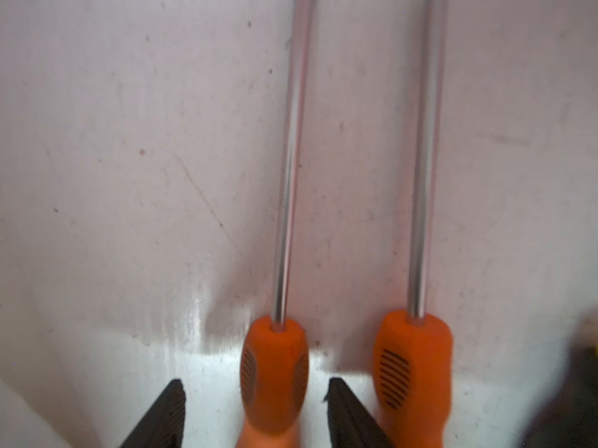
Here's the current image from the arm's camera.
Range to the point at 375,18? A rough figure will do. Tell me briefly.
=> Roughly 75 mm.
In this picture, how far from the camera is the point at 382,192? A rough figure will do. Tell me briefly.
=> Around 86 mm.
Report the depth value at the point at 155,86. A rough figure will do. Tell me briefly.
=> 76 mm from the camera.
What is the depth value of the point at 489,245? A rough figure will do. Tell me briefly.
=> It's 90 mm away.
